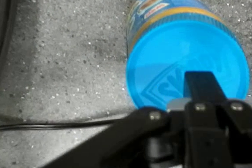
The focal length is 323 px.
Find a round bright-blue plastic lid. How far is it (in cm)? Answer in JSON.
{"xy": [183, 57], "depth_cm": 18.5}
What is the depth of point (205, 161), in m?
0.089
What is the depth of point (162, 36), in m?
0.181
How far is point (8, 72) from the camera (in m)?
0.321
